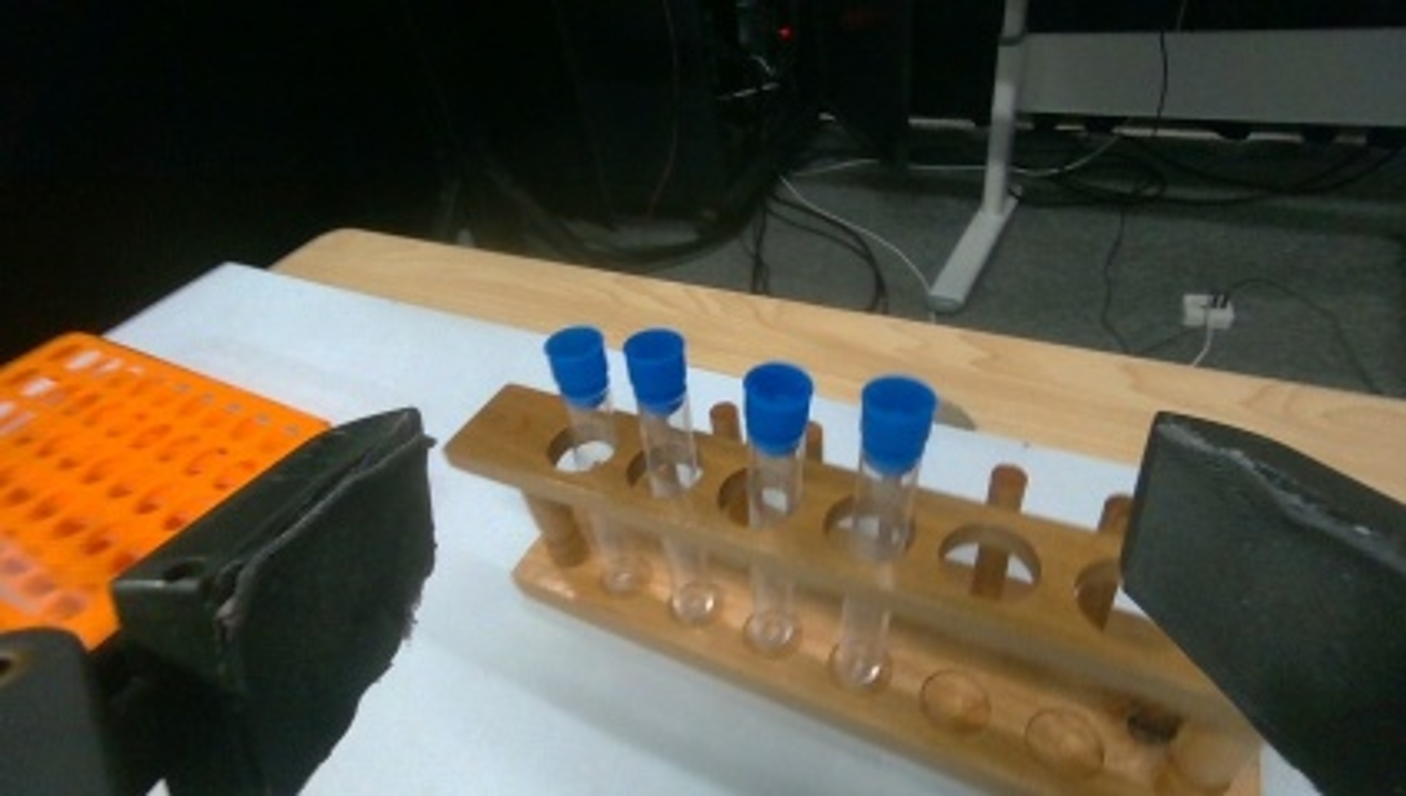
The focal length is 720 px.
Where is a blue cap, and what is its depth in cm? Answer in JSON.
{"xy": [777, 389], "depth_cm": 16.9}
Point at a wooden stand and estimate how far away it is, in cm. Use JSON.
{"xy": [1042, 694], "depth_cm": 21.3}
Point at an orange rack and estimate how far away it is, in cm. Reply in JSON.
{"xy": [134, 439], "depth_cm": 32.8}
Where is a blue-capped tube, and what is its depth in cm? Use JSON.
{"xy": [900, 399], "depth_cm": 15.8}
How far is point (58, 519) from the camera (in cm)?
29.3
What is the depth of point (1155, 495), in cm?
8.1
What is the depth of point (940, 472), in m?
0.302
